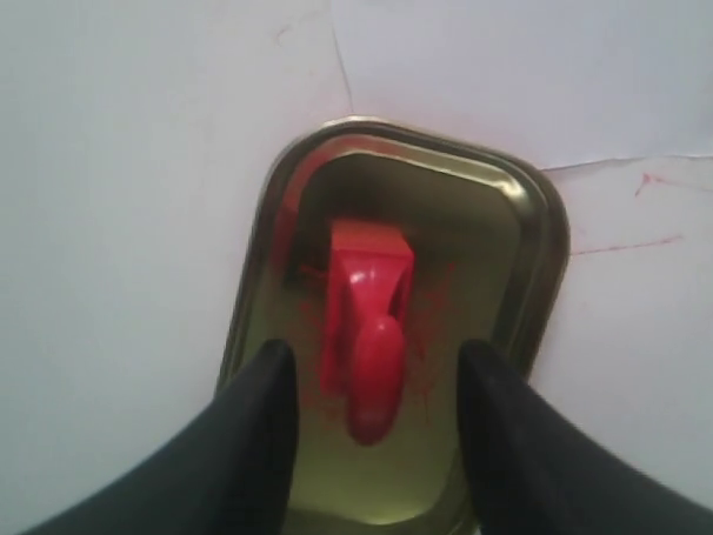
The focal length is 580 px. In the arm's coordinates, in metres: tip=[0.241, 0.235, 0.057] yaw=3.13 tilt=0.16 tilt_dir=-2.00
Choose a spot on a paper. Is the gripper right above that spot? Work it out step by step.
Paper: at (558, 82)
Where the gripper would land: (371, 412)
Error right in the picture: about 0.054 m
Error up in the picture: about 0.072 m
Picture right, in the arm's axes = (cos(yaw), sin(yaw)) = (cos(3.13), sin(3.13)) = (-1.000, 0.012)
Picture up, in the arm's axes = (-sin(yaw), cos(yaw)) = (-0.012, -1.000)
Move = error right * picture right + error up * picture up = 0.054 * (-1.000, 0.012) + 0.072 * (-0.012, -1.000) = (-0.055, -0.071) m
Target = tip + move = (0.241, 0.235) + (-0.055, -0.071) = (0.186, 0.164) m
Distance to move = sqrt((-0.055)^2 + (-0.071)^2) = 0.090 m
Lined up (within 0.02 m)? 0.090 >= 0.02, so no
